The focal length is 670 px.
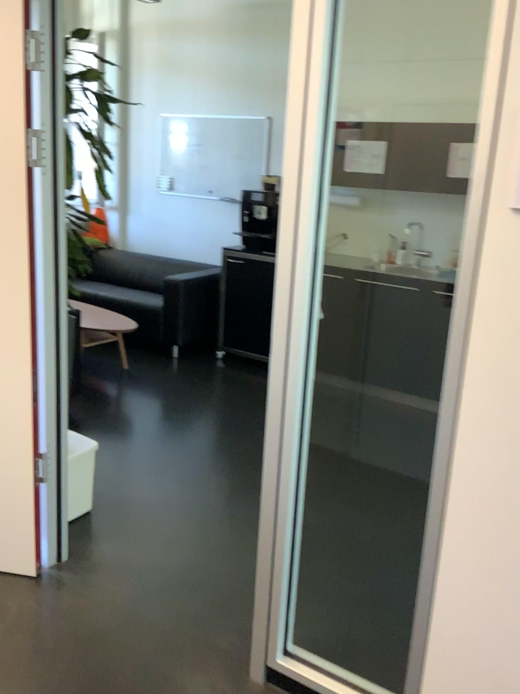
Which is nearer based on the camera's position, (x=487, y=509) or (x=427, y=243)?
(x=487, y=509)

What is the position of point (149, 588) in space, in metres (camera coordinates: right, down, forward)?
(-0.40, 0.88, 2.50)

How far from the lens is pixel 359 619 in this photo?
2391 millimetres

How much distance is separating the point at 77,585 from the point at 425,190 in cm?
336

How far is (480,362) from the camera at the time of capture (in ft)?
5.04

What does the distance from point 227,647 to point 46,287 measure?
1.35m

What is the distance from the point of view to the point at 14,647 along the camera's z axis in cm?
218

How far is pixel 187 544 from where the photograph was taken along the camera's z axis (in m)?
2.79

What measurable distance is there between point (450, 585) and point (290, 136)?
1198 mm

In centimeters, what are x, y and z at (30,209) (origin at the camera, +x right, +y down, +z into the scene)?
(-76, -46, 222)

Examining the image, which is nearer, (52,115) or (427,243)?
(52,115)

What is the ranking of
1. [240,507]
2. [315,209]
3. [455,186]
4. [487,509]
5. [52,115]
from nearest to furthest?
[487,509], [315,209], [52,115], [240,507], [455,186]

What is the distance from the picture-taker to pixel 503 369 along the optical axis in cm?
151

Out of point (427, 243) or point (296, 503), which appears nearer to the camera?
point (296, 503)

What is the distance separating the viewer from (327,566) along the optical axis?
2.71 meters

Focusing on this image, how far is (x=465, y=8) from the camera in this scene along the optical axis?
4305 millimetres

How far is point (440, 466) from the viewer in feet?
5.40

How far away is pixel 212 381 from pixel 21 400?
2466 mm

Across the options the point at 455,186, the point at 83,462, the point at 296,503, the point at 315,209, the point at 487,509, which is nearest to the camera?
the point at 487,509

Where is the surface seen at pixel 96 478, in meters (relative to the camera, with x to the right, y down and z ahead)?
(-0.80, 0.64, 3.32)

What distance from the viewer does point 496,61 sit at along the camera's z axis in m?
1.38

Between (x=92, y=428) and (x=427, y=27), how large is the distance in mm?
3425

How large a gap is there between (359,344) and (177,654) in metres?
2.81
